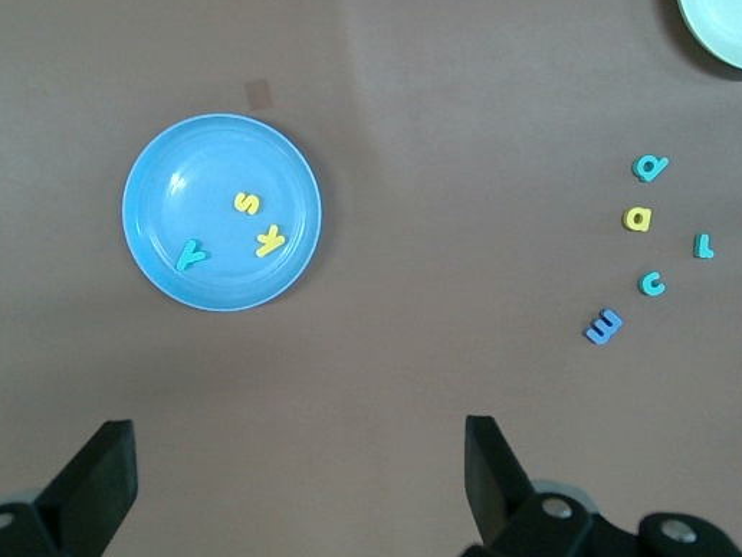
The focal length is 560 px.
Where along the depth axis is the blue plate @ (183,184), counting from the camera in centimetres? 57.0
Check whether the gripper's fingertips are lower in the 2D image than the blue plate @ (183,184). yes
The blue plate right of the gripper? no
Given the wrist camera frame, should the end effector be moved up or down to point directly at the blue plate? up
